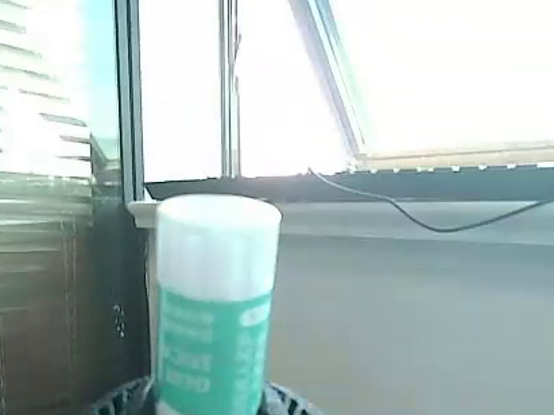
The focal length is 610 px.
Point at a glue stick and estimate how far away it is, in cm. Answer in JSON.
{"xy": [216, 251], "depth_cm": 10.4}
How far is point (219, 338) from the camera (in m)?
0.109
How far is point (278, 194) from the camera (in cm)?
59.3
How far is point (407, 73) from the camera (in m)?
0.881
